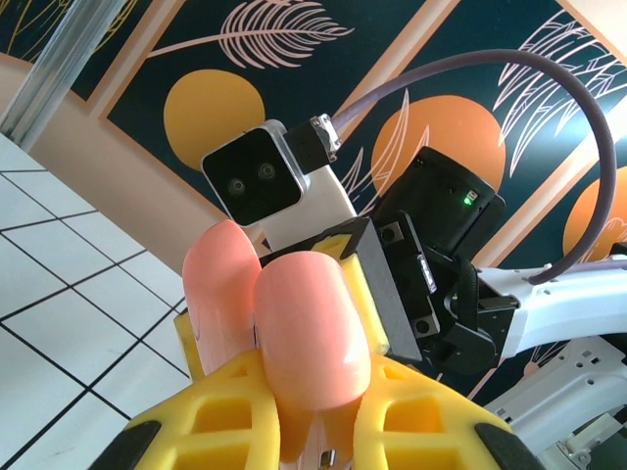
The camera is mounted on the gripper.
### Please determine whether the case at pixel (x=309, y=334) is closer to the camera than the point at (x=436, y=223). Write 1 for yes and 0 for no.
1

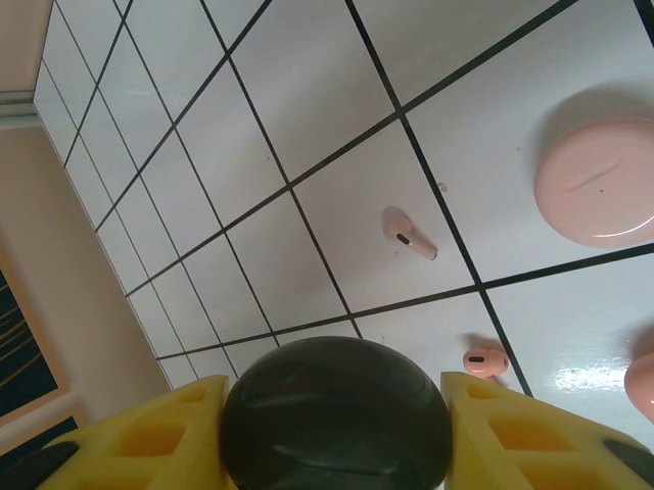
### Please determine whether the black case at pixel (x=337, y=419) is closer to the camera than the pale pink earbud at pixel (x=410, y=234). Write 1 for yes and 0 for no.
1

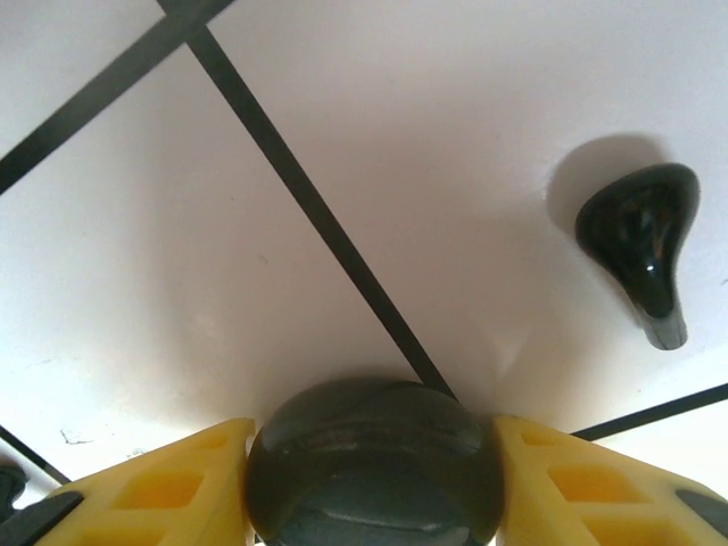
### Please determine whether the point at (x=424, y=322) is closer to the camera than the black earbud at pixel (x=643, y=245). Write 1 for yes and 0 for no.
0

